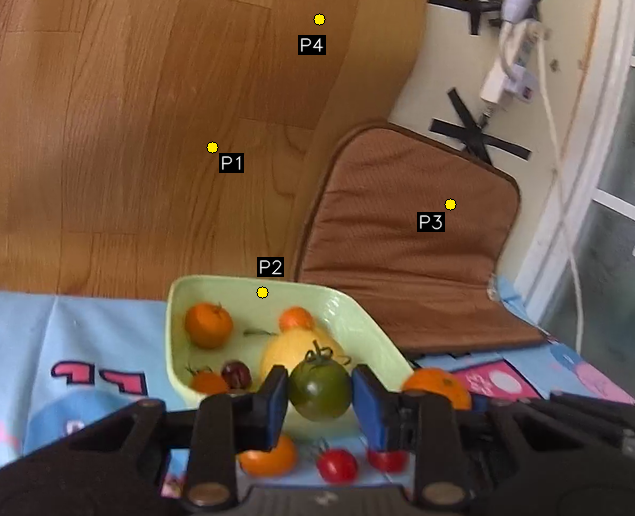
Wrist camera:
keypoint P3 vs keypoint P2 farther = Keypoint P3
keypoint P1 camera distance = 39.2 cm
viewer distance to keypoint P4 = 35.3 cm
